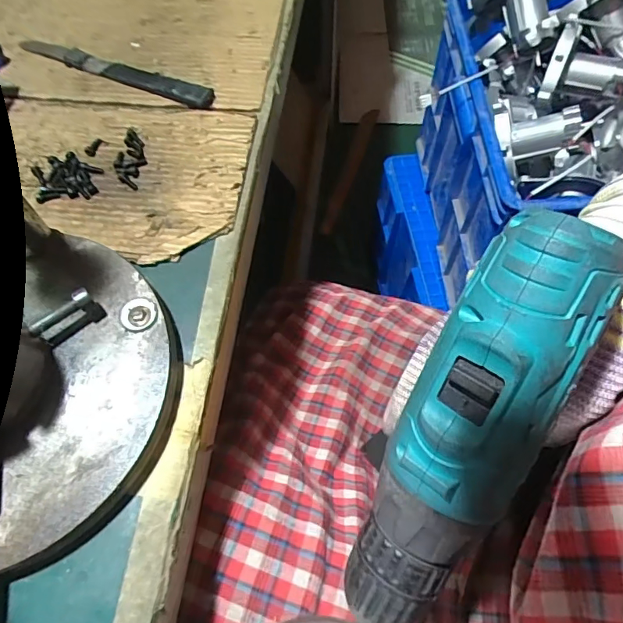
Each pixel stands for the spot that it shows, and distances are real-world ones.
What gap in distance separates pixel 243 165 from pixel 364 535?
0.262 meters

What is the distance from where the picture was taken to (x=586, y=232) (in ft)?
0.494

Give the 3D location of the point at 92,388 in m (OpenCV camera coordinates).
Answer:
(-0.118, 0.042, 0.253)

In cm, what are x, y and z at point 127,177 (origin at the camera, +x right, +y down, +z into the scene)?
(-13.5, -9.8, 34.2)

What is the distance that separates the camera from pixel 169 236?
318 millimetres

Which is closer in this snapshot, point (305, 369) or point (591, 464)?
point (591, 464)

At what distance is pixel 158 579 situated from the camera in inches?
8.86

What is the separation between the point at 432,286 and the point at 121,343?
60.7cm

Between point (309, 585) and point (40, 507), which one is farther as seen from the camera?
point (309, 585)

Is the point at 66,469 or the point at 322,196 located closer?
the point at 66,469

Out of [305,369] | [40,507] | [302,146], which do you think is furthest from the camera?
[302,146]

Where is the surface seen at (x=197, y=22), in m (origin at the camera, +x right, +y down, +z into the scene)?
(-0.107, -0.272, 0.440)

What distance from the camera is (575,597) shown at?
0.575 feet

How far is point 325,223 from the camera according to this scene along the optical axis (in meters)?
1.250

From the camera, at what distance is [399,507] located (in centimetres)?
18.3

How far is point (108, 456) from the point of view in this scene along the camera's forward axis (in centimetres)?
23.7

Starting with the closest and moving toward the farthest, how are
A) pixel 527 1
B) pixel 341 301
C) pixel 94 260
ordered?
pixel 94 260 → pixel 341 301 → pixel 527 1

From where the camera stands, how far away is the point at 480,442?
162 mm

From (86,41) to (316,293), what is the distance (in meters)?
0.319

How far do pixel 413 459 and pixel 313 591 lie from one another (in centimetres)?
15.7

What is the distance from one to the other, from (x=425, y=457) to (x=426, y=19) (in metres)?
1.935

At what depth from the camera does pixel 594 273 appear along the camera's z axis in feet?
0.493

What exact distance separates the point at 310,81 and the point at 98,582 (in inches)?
49.52
